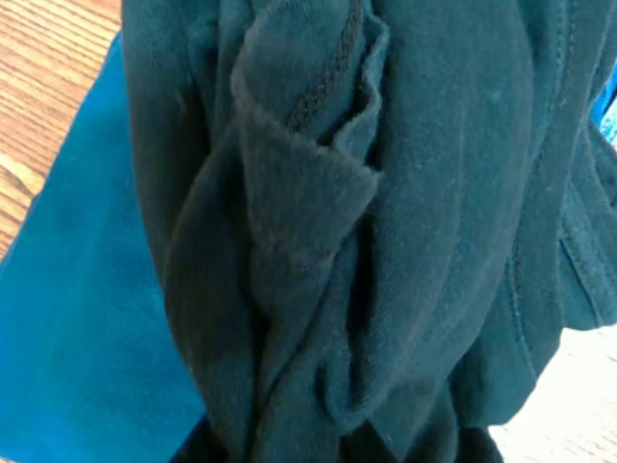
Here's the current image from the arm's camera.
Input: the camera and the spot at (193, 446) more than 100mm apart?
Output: no
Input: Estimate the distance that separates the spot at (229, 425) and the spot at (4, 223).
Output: 234mm
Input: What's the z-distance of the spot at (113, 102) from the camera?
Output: 174mm
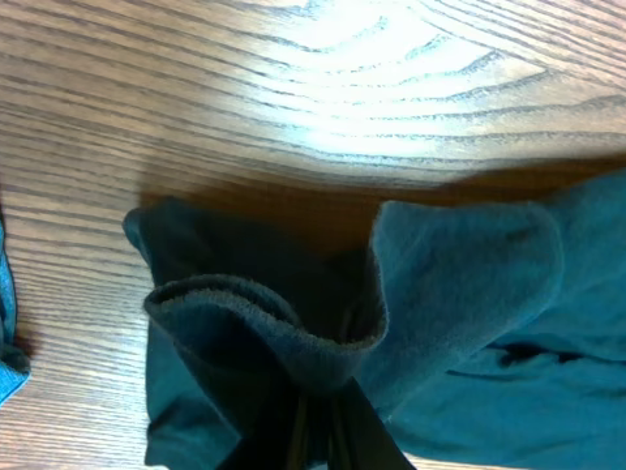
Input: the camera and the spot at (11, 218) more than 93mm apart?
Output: yes
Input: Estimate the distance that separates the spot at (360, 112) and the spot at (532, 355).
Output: 189mm
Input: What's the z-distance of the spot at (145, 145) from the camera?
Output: 202mm
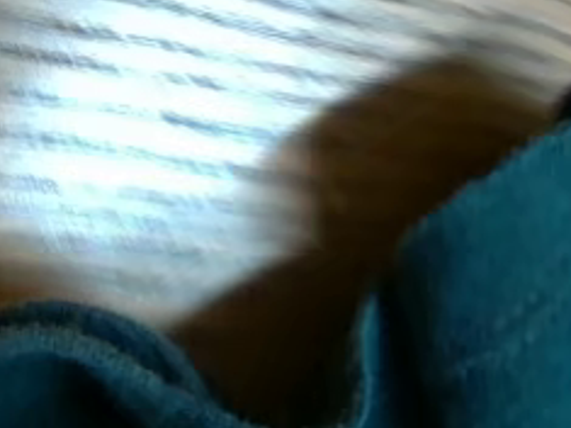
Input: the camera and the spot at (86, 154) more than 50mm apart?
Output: yes
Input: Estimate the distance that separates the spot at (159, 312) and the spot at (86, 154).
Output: 22mm
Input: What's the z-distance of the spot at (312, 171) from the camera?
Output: 106mm
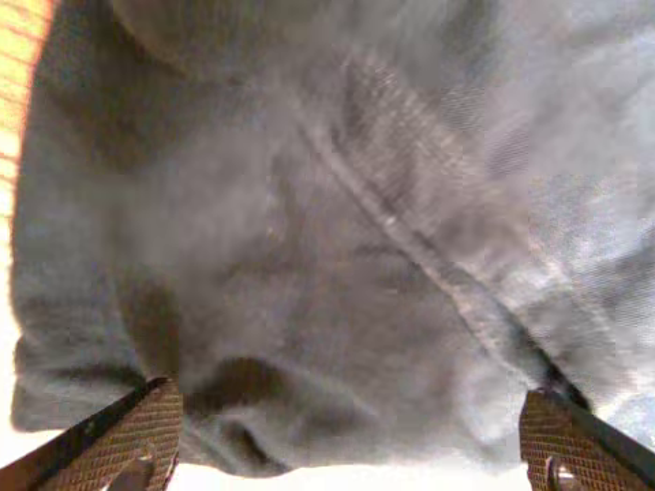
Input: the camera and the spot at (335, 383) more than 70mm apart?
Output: yes
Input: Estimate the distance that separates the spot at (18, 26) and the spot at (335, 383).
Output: 120mm
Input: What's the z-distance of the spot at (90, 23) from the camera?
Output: 94mm
